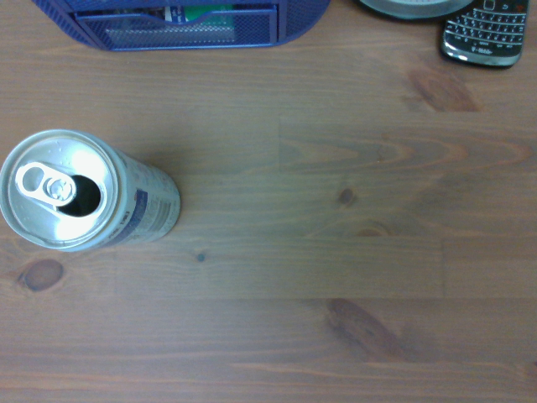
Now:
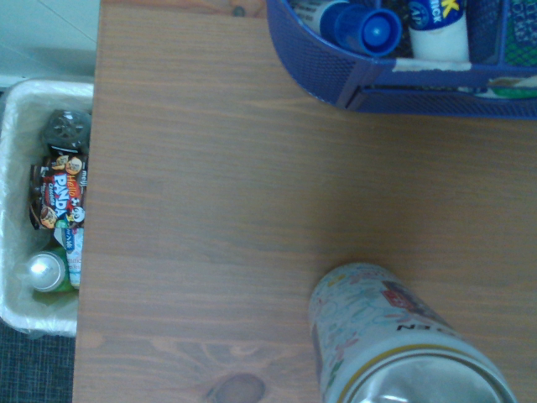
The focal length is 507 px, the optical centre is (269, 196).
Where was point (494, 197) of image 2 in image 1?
[222, 107]
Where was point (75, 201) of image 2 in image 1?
out of view
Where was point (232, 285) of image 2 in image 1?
hidden
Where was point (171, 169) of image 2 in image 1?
out of view
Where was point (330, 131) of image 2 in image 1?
[97, 68]
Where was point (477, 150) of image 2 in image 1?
[206, 73]
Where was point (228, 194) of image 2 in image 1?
[24, 121]
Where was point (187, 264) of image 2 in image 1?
out of view
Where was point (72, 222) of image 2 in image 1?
out of view
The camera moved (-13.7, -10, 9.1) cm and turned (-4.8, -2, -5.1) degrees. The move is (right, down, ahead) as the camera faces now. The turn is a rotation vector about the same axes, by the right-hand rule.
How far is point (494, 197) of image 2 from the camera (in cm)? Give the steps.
Same point in image 1: (222, 107)
Lens distortion: small
Without the rotation = (222, 107) rotated by (4.8, 2, 5.1) degrees = (249, 60)
Disparity in x = 249 - 494 = -245 px
Pixels from centre = 249 - 269 = -20 px
Depth = (focal length · move right - pixels from centre · move ahead) / disparity = (507 · (-13.7) - (-20) · 9.1) / (-245) = (-6945.9 - (-182)) / (-245) = -6763.9 / (-245) = 27.6 cm
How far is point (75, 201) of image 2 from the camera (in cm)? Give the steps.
Same point in image 1: out of view, so can't triangulate
Depth ≈ 72.0 cm
